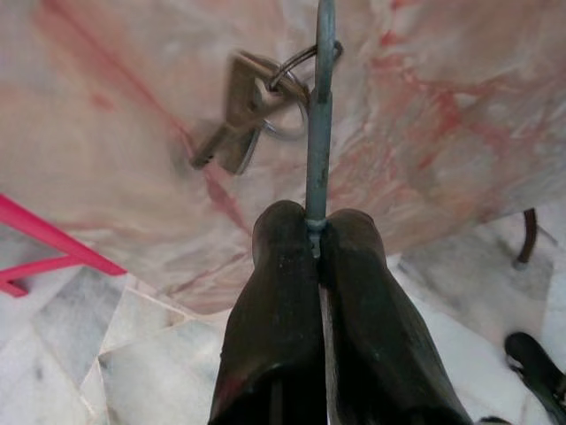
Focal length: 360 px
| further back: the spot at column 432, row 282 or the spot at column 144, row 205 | the spot at column 432, row 282 |
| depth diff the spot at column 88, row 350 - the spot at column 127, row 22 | 71.8 centimetres |
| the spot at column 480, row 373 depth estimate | 74.6 centimetres |
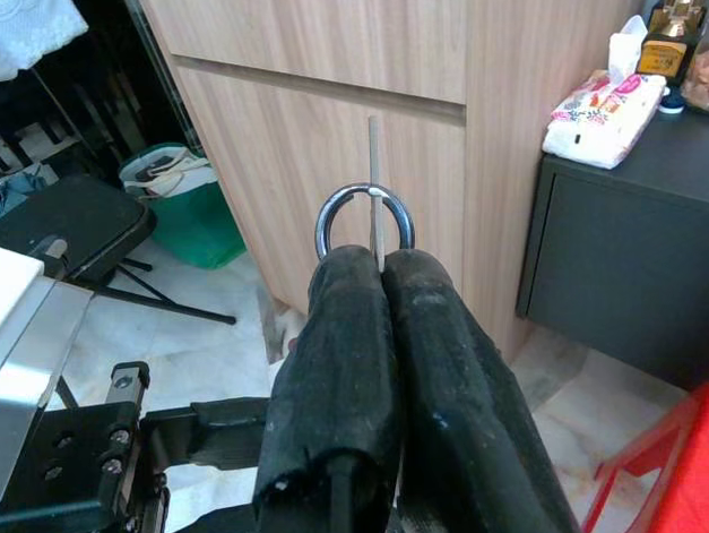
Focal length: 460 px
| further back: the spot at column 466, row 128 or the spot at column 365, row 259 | the spot at column 466, row 128 |
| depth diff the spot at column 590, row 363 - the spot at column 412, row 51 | 58.2 centimetres |
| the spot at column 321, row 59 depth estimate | 52.5 centimetres |
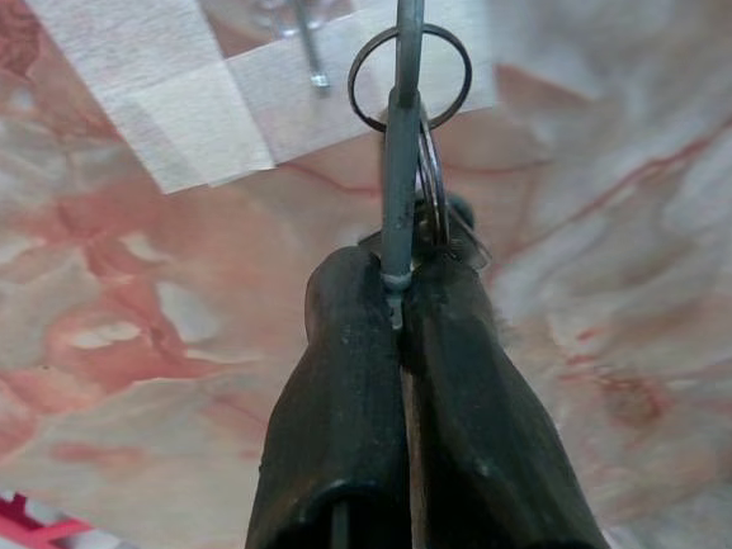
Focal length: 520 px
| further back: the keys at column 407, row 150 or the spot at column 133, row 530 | the spot at column 133, row 530 |
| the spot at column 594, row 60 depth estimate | 15.6 centimetres |
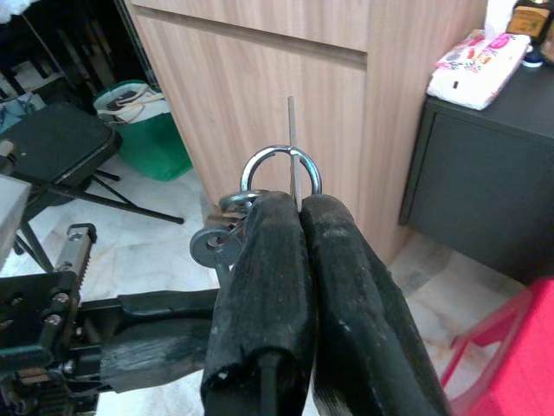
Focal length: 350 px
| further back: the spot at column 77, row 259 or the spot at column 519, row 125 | the spot at column 519, row 125 |
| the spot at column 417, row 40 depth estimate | 49.2 centimetres |
